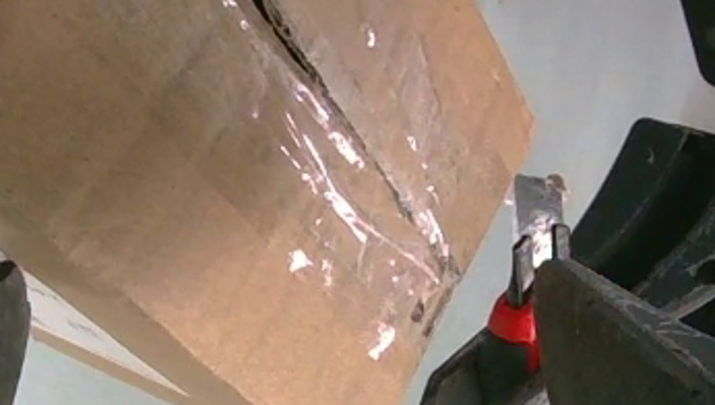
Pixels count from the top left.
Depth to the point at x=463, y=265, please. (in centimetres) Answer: 20.0 cm
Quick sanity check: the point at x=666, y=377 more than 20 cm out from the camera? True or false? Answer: false
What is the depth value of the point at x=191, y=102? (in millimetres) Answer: 134 mm
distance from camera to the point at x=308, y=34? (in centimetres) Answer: 14.9 cm
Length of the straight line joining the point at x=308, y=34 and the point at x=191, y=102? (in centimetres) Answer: 2.6 cm
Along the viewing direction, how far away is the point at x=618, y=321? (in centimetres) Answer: 11.5 cm
